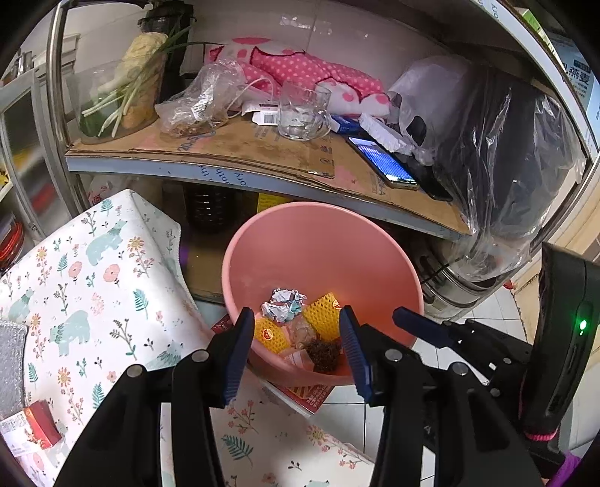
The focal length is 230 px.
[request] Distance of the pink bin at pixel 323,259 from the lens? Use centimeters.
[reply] about 35.5 centimeters
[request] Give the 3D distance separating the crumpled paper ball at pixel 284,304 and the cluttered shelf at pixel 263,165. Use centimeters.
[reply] about 22.8 centimeters
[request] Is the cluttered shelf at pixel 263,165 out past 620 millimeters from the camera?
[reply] no
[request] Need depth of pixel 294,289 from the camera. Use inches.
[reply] about 16.0 inches
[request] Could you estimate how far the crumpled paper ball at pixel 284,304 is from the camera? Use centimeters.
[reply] about 38.9 centimeters
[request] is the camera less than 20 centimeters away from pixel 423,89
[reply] no
